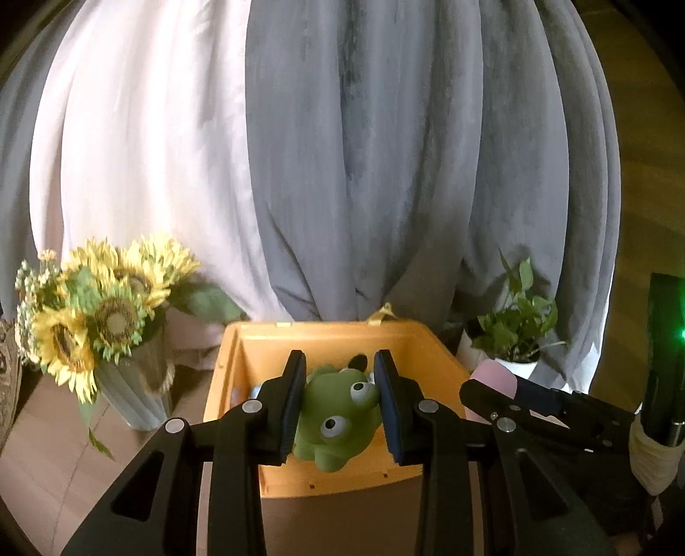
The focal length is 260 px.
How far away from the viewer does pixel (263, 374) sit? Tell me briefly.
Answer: Approximately 0.354 meters.
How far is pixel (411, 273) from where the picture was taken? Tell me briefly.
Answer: Maybe 0.370 meters.
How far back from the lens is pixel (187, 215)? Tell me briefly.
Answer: 0.303 meters.
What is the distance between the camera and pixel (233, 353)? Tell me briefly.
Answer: Around 0.287 meters.
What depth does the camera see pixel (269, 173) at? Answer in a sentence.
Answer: It's 0.335 meters away.
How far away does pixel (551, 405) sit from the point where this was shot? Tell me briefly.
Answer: Estimated at 0.118 meters.
